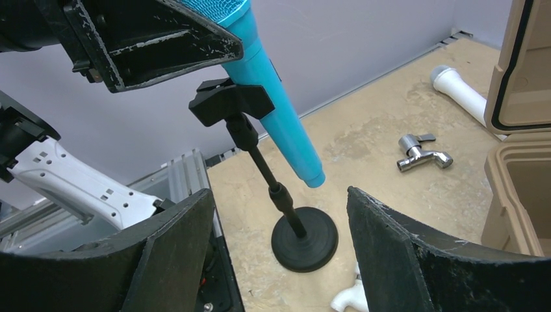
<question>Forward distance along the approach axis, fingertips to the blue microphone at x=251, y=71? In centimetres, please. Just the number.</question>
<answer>11.2</answer>
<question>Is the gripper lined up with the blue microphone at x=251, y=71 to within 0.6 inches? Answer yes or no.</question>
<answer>No.</answer>
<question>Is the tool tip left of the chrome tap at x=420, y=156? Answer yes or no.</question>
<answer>Yes.</answer>
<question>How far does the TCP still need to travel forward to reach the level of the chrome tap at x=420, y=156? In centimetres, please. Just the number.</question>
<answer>24.8</answer>
